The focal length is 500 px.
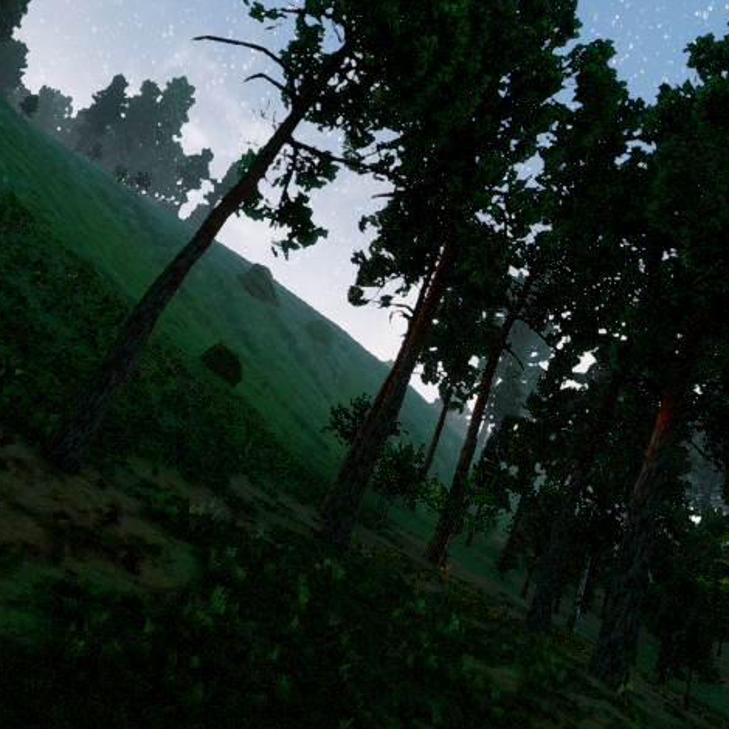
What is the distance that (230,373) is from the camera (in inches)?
1652

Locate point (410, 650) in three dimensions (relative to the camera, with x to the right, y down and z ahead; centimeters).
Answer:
(75, 483, 897)

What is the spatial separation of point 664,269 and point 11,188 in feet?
140

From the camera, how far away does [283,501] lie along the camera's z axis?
2387 centimetres

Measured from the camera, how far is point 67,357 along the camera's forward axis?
1960cm

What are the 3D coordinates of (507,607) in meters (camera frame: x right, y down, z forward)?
(7.55, 12.74, 27.91)

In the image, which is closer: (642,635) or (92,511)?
(92,511)

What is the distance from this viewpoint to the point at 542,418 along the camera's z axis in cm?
5521

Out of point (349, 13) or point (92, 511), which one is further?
point (349, 13)

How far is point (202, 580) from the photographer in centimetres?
813

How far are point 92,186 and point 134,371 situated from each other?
66.2 m

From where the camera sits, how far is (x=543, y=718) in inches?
371

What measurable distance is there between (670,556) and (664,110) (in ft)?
107

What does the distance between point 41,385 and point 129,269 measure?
49591 millimetres

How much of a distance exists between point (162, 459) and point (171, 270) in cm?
749

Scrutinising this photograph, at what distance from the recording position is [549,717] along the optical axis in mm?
9570

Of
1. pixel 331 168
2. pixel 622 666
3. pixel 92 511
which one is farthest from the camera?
pixel 622 666

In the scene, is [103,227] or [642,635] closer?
[642,635]

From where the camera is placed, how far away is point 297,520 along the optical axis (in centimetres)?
1946

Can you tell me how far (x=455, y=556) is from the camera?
38921mm

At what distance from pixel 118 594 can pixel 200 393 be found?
1052 inches

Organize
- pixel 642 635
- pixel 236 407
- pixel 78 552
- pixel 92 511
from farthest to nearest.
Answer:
1. pixel 642 635
2. pixel 236 407
3. pixel 92 511
4. pixel 78 552

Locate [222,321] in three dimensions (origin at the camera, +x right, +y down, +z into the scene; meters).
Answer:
(-21.83, -6.76, 74.88)
